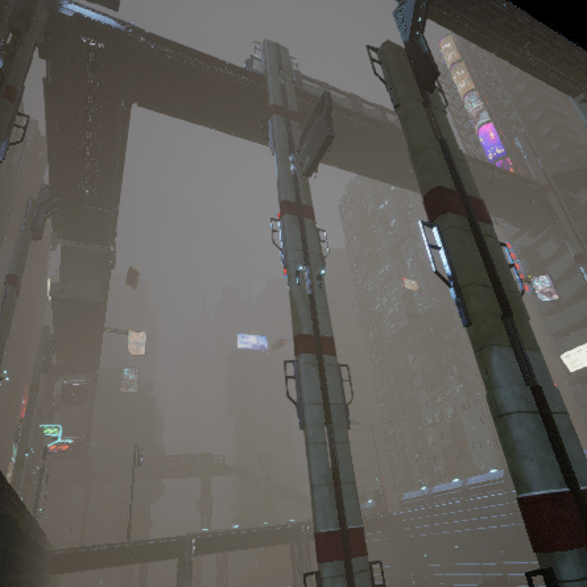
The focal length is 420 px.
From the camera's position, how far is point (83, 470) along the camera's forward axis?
7892cm

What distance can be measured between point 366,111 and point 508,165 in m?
28.9

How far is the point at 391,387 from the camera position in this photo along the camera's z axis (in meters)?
77.3

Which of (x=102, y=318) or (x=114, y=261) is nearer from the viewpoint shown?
(x=114, y=261)

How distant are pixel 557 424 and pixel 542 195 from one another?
40.9m

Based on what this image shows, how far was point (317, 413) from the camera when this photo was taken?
19.2 m

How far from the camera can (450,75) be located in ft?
232

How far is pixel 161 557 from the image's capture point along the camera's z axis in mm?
42445

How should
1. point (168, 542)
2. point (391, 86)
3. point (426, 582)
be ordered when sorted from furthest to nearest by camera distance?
point (426, 582), point (168, 542), point (391, 86)

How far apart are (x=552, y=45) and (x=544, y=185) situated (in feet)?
96.0

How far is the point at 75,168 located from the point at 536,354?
39.8 metres

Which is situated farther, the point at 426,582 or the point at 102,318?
the point at 102,318

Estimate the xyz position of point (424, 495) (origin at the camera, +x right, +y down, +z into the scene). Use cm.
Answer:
(1628, 2509, 4990)

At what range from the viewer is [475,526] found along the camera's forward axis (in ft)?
137

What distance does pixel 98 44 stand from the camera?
1183 inches

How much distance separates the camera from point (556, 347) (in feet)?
160

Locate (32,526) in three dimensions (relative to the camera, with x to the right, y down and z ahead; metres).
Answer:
(-16.76, 15.16, 27.18)

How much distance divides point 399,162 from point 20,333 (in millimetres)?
71996

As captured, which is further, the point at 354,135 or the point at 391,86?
the point at 354,135

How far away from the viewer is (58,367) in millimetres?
65289

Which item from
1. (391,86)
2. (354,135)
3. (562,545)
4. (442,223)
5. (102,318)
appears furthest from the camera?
(102,318)

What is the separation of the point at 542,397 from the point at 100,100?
115ft

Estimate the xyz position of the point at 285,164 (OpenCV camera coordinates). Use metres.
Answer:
(-0.40, -8.19, 27.80)
